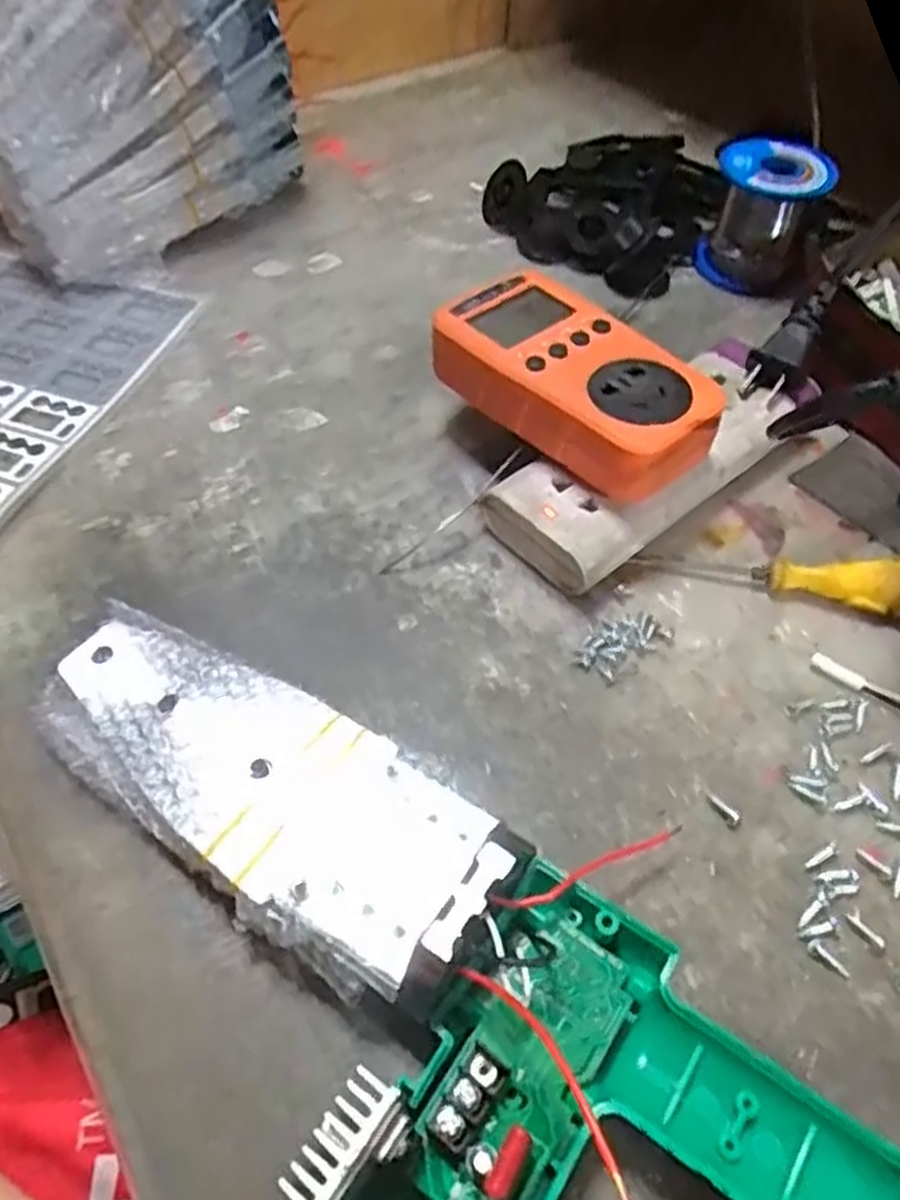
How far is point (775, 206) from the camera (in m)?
0.449
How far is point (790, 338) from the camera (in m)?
0.377
